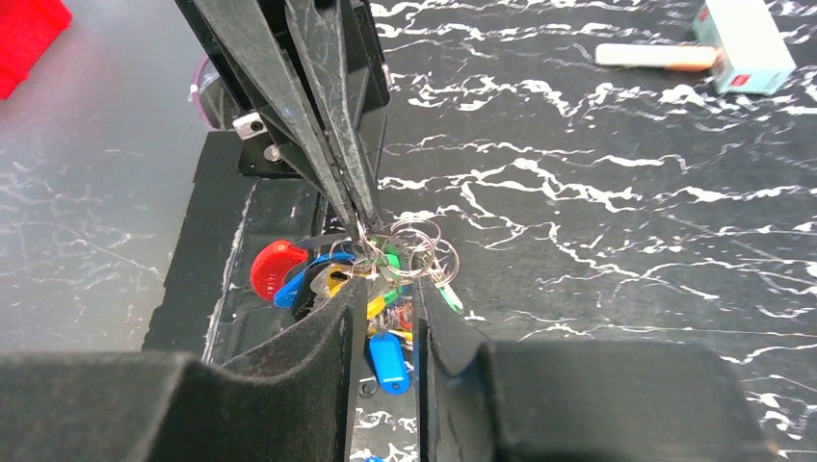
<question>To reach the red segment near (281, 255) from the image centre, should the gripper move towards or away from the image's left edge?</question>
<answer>towards</answer>
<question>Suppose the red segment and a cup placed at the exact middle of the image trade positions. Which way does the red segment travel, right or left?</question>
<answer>right</answer>
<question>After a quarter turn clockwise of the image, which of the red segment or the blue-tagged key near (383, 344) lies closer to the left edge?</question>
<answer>the blue-tagged key</answer>
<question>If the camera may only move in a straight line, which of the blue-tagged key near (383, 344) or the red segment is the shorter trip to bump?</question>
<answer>the red segment</answer>
